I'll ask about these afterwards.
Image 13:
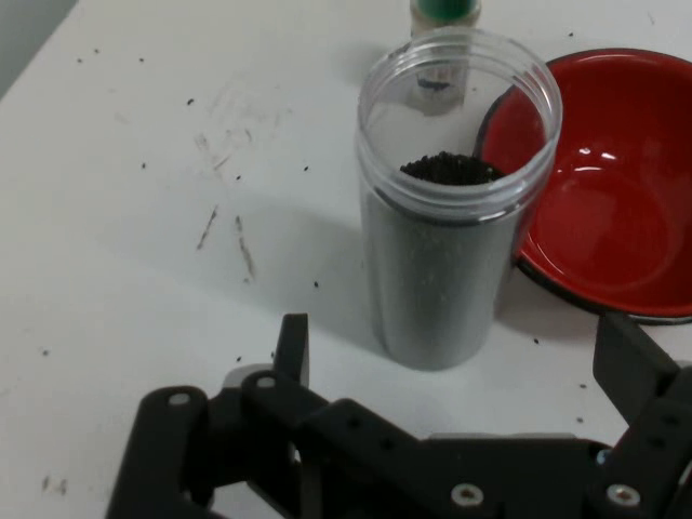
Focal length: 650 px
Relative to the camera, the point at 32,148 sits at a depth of 43 centimetres.
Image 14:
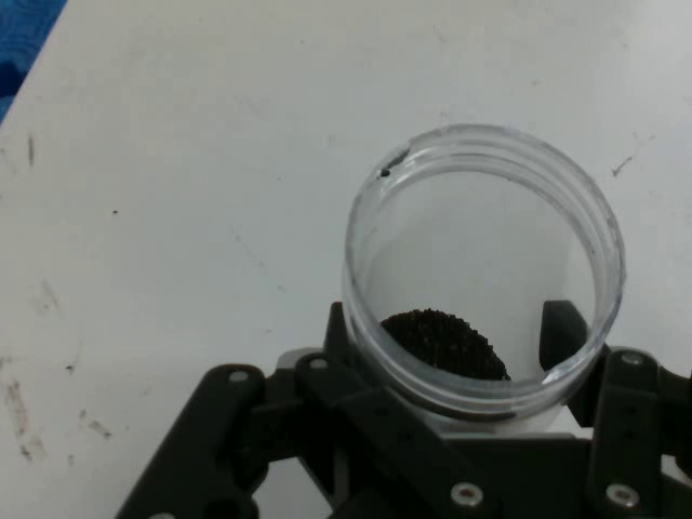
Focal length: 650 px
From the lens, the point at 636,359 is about 15 centimetres away.
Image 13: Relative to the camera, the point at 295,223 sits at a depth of 39 centimetres.
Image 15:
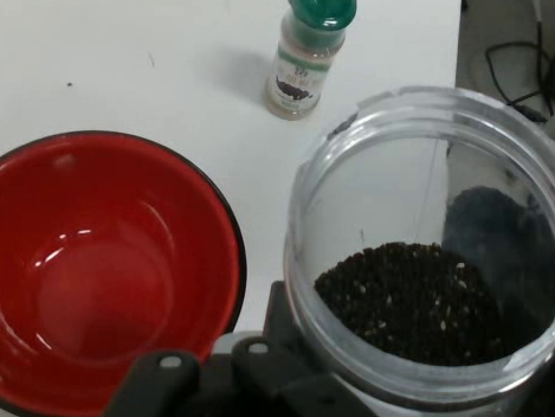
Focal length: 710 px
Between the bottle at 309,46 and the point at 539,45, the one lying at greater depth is the point at 539,45.
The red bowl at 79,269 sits 42 centimetres from the camera.
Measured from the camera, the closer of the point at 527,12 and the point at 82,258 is the point at 82,258.
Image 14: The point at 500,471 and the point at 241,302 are 31 centimetres apart.
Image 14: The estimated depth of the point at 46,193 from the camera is 46 centimetres.
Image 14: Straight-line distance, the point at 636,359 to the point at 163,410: 29 centimetres.
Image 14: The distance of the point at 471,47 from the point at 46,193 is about 34 centimetres.
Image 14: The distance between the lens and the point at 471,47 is 53 centimetres.
